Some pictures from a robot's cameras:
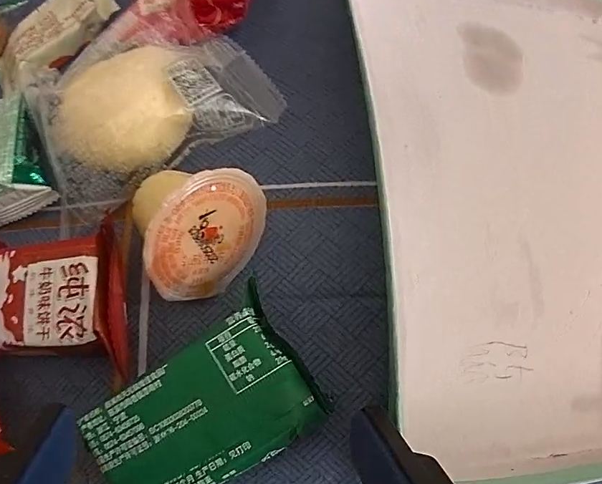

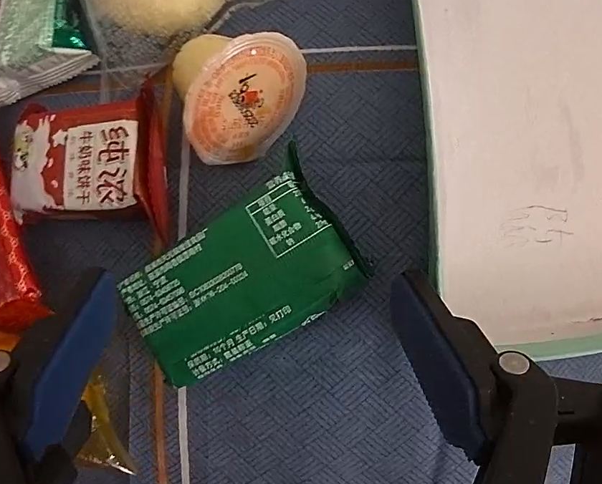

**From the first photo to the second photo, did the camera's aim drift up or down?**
down

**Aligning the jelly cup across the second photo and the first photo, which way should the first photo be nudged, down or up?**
up

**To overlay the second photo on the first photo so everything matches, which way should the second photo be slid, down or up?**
down

